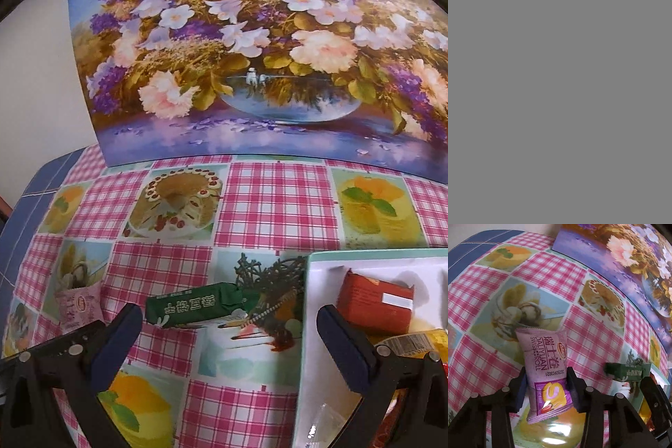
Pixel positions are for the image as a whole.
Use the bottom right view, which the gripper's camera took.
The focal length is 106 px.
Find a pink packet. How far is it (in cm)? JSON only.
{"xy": [545, 360], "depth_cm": 9.8}
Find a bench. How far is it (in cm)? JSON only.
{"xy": [478, 292], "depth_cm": 13.9}
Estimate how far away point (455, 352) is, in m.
0.114
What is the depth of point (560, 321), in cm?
15.1
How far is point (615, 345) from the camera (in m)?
0.160
